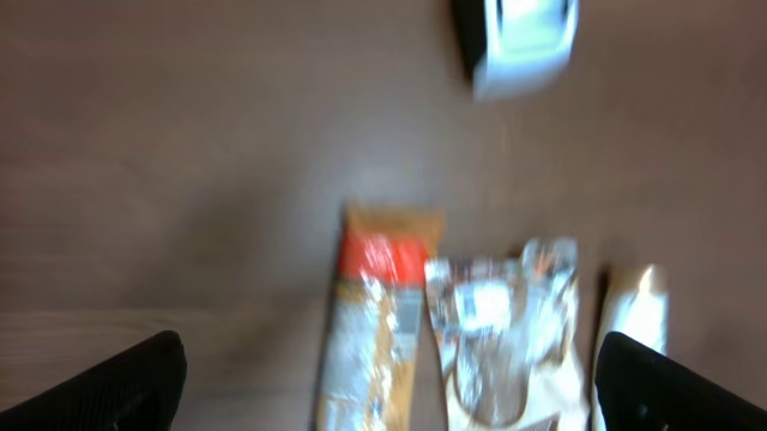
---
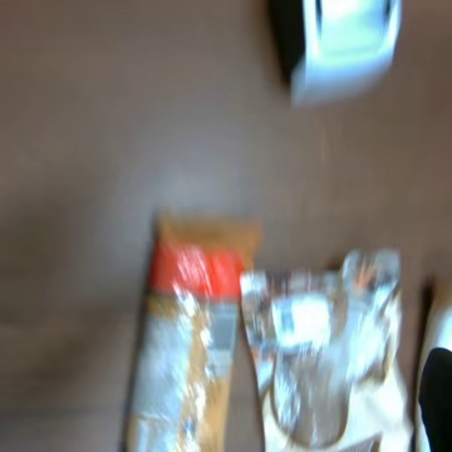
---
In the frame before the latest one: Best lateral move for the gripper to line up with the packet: right.
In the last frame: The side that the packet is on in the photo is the right.
